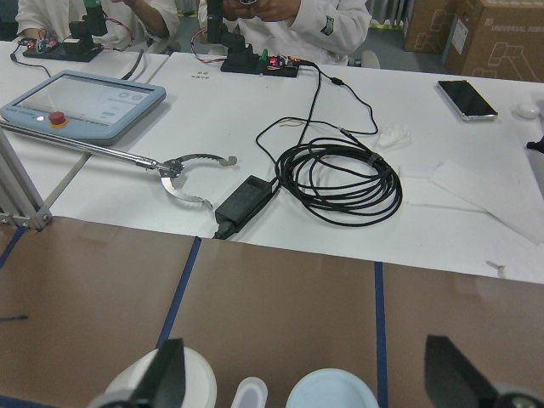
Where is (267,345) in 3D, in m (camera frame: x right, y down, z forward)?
(-0.007, 0.155, 0.432)

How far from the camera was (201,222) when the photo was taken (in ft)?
2.158

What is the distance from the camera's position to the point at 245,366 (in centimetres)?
41.7

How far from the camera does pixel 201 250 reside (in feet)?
1.706

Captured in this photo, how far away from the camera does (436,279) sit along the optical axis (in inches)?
19.37

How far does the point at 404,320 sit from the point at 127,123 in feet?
2.092

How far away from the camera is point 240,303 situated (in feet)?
1.537

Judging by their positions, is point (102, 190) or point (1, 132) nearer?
point (1, 132)

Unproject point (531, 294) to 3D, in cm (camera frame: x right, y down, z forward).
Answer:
(31.3, 11.0, 47.7)

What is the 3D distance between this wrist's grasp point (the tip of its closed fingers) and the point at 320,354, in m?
0.289

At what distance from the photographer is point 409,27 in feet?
8.847

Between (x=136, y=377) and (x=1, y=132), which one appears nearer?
(x=136, y=377)

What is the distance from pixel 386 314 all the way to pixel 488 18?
2.294 m

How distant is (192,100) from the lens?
92.5cm

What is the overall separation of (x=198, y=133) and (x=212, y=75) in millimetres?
253

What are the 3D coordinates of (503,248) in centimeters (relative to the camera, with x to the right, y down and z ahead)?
(36.2, 7.0, 62.2)

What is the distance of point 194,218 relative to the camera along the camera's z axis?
662 mm

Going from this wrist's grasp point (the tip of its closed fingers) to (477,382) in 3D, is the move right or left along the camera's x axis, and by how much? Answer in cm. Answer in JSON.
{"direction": "right", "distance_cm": 4.6}

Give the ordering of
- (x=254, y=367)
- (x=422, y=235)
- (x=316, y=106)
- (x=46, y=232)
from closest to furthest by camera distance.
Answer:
(x=254, y=367) → (x=46, y=232) → (x=422, y=235) → (x=316, y=106)

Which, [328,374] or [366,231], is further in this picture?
[366,231]

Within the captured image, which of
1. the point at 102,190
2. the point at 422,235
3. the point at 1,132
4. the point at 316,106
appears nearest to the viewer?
the point at 1,132

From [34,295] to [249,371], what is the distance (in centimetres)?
27.6

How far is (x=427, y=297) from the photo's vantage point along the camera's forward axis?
0.474 metres

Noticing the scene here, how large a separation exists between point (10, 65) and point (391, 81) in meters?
0.997

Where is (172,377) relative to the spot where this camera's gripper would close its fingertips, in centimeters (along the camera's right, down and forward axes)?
(-4.5, 0.0, -3.0)

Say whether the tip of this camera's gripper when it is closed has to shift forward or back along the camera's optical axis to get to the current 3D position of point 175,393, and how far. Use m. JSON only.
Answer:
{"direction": "back", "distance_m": 0.027}

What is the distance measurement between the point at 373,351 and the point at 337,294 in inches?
3.03
